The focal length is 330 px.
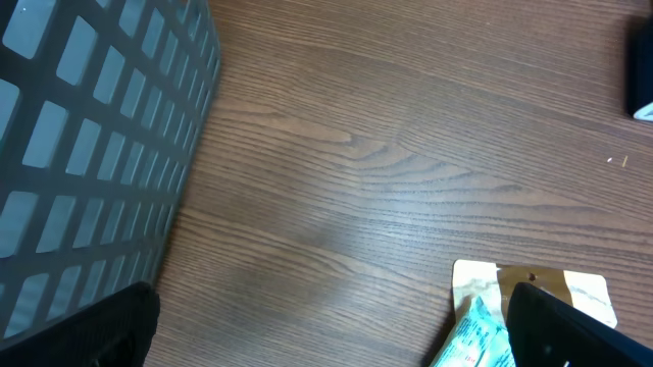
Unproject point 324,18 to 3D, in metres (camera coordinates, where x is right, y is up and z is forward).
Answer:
(-0.004, 0.185, 0.367)

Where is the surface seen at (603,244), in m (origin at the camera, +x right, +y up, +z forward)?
(0.292, -0.063, 0.347)

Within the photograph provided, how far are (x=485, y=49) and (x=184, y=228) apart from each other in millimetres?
379

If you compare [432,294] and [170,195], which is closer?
[170,195]

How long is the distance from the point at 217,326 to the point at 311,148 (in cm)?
20.1

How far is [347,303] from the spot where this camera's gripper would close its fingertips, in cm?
25.1

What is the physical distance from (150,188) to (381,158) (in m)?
0.22

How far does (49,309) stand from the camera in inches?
6.76

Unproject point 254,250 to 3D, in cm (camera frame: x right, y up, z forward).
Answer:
(-7.4, -6.6, 33.4)

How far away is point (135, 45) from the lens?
185 millimetres

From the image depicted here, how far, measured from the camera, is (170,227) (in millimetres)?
324

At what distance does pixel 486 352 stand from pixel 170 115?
33.6 cm

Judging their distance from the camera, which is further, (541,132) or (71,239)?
(541,132)

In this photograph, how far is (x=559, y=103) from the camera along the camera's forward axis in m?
0.36

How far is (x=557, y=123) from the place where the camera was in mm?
362

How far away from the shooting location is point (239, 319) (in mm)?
326

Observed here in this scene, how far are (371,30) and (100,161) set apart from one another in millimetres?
301

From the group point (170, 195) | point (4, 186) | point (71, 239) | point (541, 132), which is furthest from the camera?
point (541, 132)

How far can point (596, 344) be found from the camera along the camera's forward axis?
63mm

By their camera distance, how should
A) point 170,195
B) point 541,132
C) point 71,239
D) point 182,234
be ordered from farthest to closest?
1. point 541,132
2. point 182,234
3. point 170,195
4. point 71,239

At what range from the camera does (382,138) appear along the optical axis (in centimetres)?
35.3

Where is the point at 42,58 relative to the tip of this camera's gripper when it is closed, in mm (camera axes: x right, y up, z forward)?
(-111, 83, 33)

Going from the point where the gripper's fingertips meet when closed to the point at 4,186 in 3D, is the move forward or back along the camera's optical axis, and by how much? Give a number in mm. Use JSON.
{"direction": "forward", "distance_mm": 32}

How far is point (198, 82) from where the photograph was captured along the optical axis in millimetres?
290

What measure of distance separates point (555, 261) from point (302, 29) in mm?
368

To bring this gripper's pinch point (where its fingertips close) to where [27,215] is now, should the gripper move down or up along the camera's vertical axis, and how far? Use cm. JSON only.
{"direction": "up", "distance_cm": 2.0}

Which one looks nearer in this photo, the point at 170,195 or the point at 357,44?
the point at 170,195
